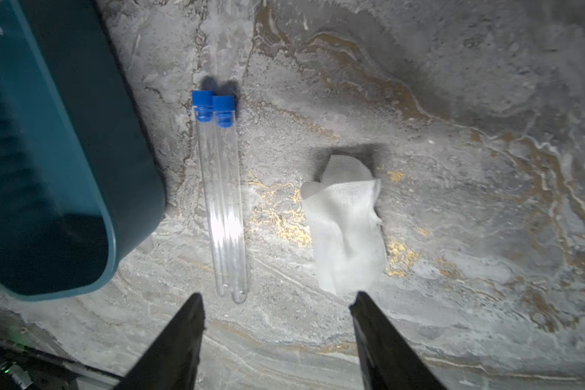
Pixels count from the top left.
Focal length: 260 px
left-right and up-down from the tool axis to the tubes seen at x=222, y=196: Left by 4.8 centimetres / down by 2.5 centimetres.
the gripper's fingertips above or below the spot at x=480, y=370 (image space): Above.
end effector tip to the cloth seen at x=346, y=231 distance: 7.5 centimetres.
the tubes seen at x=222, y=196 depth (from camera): 20.3 centimetres.
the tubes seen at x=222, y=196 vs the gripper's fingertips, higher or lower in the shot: Higher.
